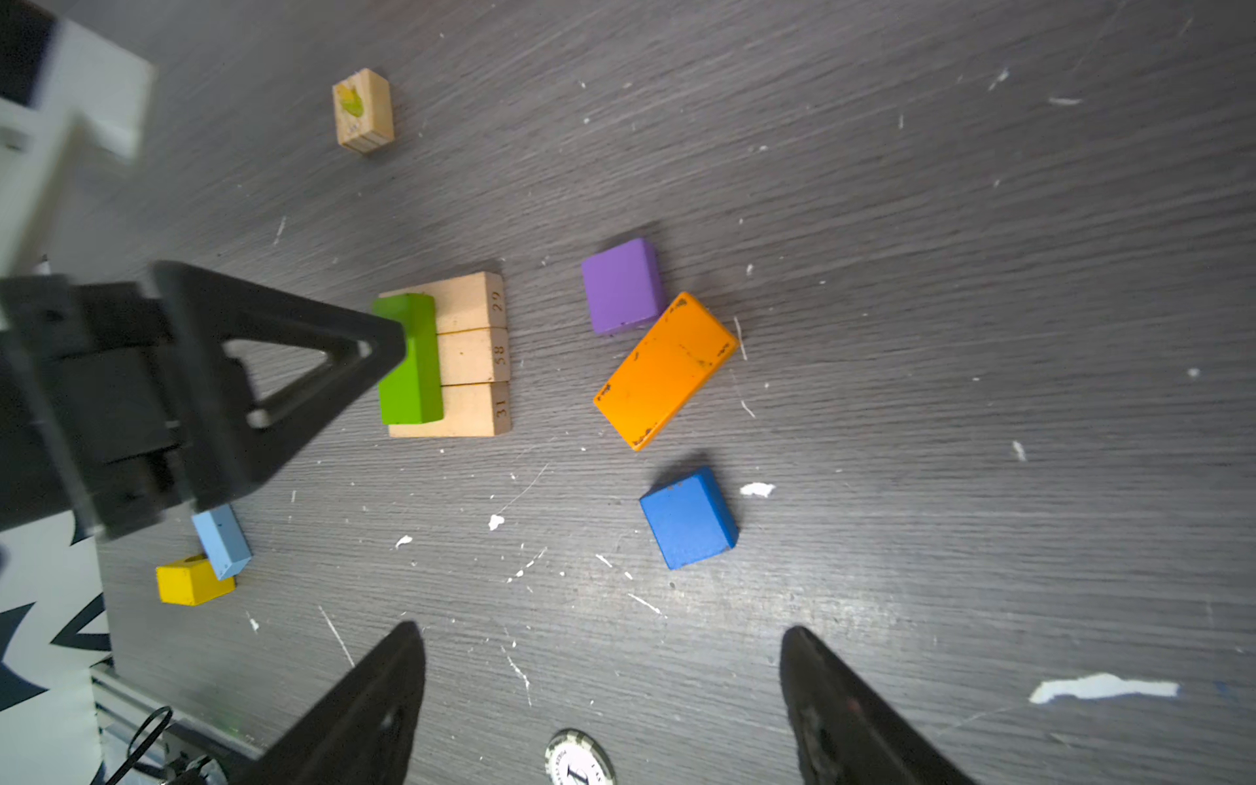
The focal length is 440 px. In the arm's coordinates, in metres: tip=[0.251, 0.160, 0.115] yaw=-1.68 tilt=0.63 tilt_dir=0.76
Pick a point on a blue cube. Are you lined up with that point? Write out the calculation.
Blue cube: at (687, 511)
Spot straight below the gripper: (708, 519)
Offset right in the picture ≈ -0.008 m
Offset up in the picture ≈ 0.002 m
Picture right, in the arm's axes = (cos(yaw), sin(yaw)) = (cos(-1.68), sin(-1.68)) = (-0.109, -0.994)
Picture up, in the arm's axes = (-sin(yaw), cos(yaw)) = (0.994, -0.109)
Move = offset right · picture right + offset up · picture up = -0.008 · (-0.109, -0.994) + 0.002 · (0.994, -0.109) = (0.003, 0.008) m
Goal = tip + move = (0.251, 0.160) + (0.003, 0.008) = (0.254, 0.168) m
Length of the move = √(0.003² + 0.008²) = 0.009 m
Lined up (within 0.02 m)? 0.009 < 0.02, so yes
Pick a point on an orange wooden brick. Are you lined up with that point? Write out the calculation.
Orange wooden brick: at (687, 345)
Spot straight below the gripper: (708, 519)
Offset right in the picture ≈ -0.009 m
Offset up in the picture ≈ 0.063 m
Picture right, in the arm's axes = (cos(yaw), sin(yaw)) = (cos(-1.68), sin(-1.68)) = (-0.109, -0.994)
Picture up, in the arm's axes = (-sin(yaw), cos(yaw)) = (0.994, -0.109)
Move = offset right · picture right + offset up · picture up = -0.009 · (-0.109, -0.994) + 0.063 · (0.994, -0.109) = (0.064, 0.002) m
Goal = tip + move = (0.251, 0.160) + (0.064, 0.002) = (0.315, 0.162) m
Length of the move = √(0.064² + 0.002²) = 0.064 m
Lined up (within 0.02 m)? 0.064 ≥ 0.02, so no
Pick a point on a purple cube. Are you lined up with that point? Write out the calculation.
Purple cube: at (621, 273)
Spot straight below the gripper: (708, 519)
Offset right in the picture ≈ -0.036 m
Offset up in the picture ≈ 0.091 m
Picture right, in the arm's axes = (cos(yaw), sin(yaw)) = (cos(-1.68), sin(-1.68)) = (-0.109, -0.994)
Picture up, in the arm's axes = (-sin(yaw), cos(yaw)) = (0.994, -0.109)
Move = offset right · picture right + offset up · picture up = -0.036 · (-0.109, -0.994) + 0.091 · (0.994, -0.109) = (0.094, 0.026) m
Goal = tip + move = (0.251, 0.160) + (0.094, 0.026) = (0.345, 0.186) m
Length of the move = √(0.094² + 0.026²) = 0.098 m
Lined up (within 0.02 m)? 0.098 ≥ 0.02, so no
